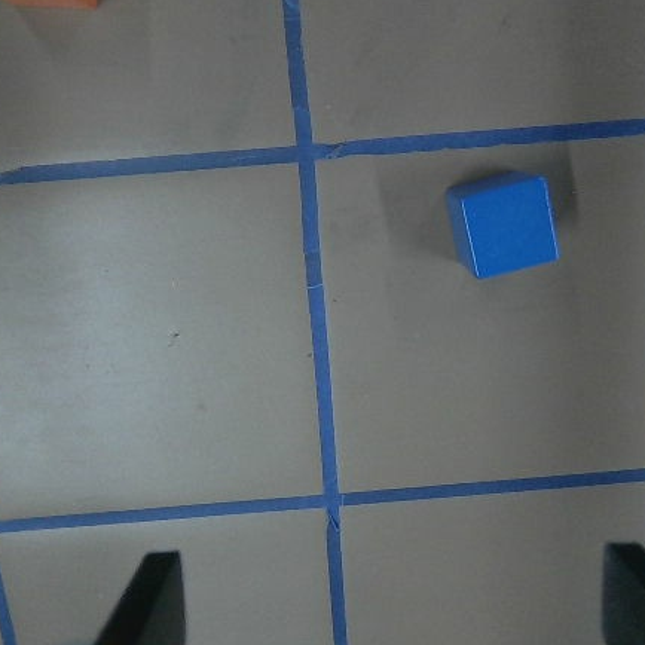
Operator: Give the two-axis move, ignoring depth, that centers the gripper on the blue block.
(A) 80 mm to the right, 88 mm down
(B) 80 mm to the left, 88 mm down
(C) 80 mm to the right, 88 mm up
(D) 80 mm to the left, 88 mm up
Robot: C
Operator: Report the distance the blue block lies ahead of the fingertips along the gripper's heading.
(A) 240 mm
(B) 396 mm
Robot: A
